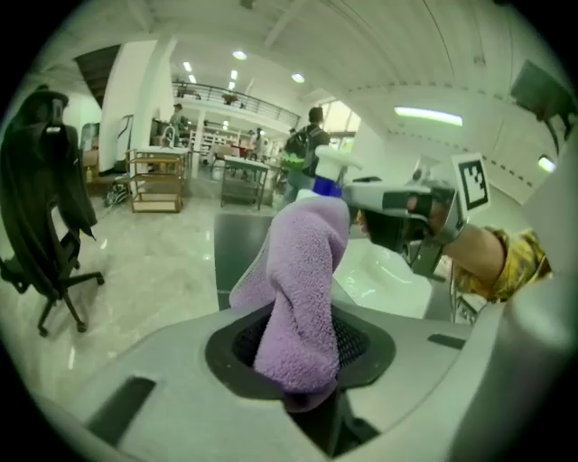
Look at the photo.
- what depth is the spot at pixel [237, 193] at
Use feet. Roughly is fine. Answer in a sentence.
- I'd estimate 8 ft.
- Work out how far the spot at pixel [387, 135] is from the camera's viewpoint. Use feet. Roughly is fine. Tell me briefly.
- 10 ft or so.
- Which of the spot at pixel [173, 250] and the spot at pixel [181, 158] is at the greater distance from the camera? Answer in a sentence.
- The spot at pixel [181, 158] is farther.
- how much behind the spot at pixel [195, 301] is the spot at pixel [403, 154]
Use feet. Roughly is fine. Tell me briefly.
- Around 7 ft deeper.
